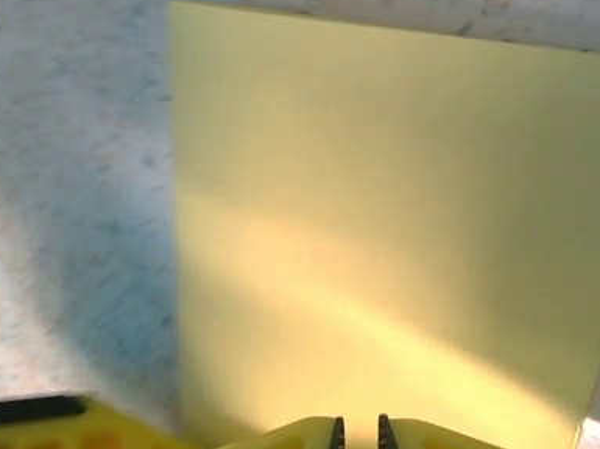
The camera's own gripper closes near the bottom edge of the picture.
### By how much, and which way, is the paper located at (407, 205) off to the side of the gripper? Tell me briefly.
From here, 0.8cm to the right.

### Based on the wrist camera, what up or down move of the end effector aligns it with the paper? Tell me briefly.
Offset is 2.7cm up.

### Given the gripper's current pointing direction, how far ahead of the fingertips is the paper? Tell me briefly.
The paper is 3.0cm ahead.

